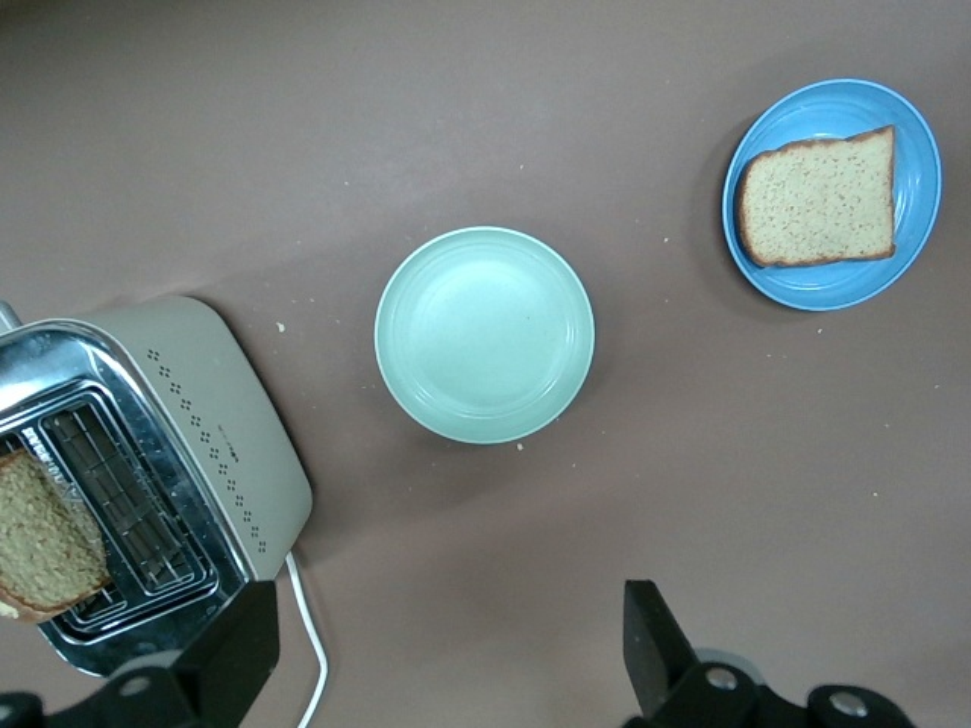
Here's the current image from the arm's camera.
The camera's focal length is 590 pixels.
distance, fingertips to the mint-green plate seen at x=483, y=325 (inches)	15.6
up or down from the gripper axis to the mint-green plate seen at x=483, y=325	up
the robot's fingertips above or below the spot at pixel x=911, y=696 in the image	above
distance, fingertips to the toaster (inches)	11.9
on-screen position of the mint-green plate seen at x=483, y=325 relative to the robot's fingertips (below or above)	above
